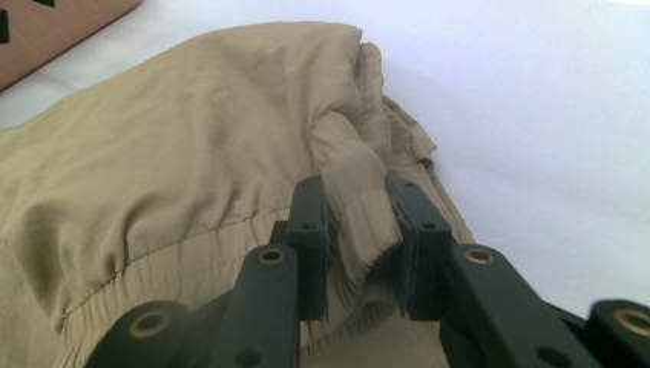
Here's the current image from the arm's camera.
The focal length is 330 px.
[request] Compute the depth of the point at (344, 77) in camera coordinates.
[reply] About 16.0 cm.
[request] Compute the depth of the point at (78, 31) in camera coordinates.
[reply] About 38.2 cm.
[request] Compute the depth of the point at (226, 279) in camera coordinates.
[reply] About 13.2 cm.
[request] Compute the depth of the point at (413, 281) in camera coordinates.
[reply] About 7.8 cm.
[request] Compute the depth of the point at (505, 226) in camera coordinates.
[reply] About 18.1 cm.
